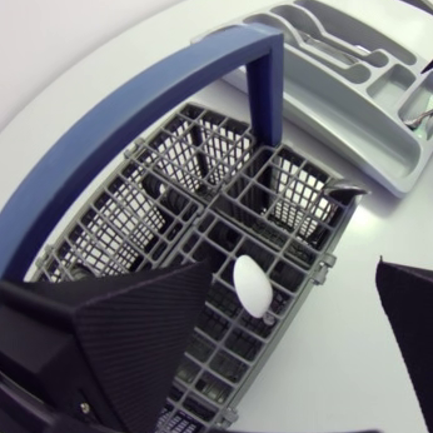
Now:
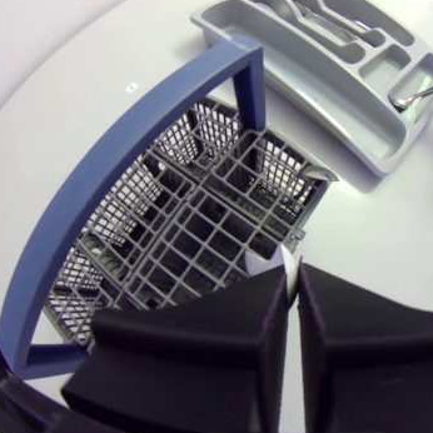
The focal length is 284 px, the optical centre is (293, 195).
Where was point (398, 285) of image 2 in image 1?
hidden
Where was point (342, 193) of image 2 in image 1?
[360, 218]
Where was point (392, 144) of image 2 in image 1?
[407, 164]
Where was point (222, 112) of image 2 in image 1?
[231, 128]
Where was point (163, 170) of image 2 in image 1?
[165, 192]
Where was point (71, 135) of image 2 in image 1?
hidden
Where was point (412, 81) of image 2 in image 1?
[419, 101]
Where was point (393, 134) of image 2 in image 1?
[407, 154]
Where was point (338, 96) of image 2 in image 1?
[347, 120]
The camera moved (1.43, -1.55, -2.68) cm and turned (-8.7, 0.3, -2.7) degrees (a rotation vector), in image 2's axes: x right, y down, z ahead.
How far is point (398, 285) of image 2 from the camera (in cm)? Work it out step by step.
Same point in image 1: hidden, so can't triangulate
Depth ~ 30.3 cm
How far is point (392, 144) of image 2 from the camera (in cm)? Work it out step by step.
Same point in image 1: (407, 164)
Lens distortion: too large to triangulate
Depth ~ 35.8 cm
